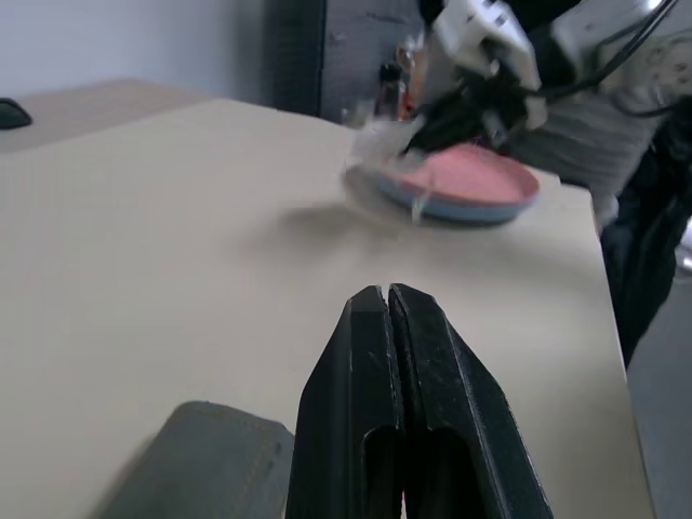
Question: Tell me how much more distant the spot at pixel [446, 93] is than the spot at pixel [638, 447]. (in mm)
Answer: 86 millimetres

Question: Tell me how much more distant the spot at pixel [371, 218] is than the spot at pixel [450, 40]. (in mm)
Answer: 137 millimetres

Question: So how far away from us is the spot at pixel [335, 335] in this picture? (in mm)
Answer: 76 millimetres

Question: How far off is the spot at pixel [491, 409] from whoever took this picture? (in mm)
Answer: 62 millimetres

